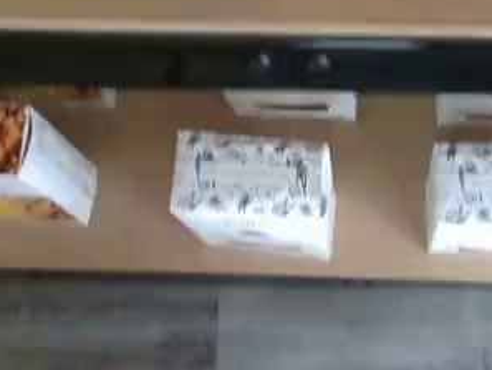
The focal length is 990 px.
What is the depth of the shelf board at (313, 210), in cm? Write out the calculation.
Actual size: about 15.0 cm
Edges: (312, 275), (316, 123)
Size in pixels = sqrt((316 - 312)^2 + (275 - 123)^2) = 152 px
Distance from the camera = focal length * actual size / size in pixels = 990 * 15.0 / 152 = 97.7 cm
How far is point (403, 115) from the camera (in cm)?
98.8
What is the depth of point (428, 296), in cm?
99.9
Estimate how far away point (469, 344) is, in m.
0.982
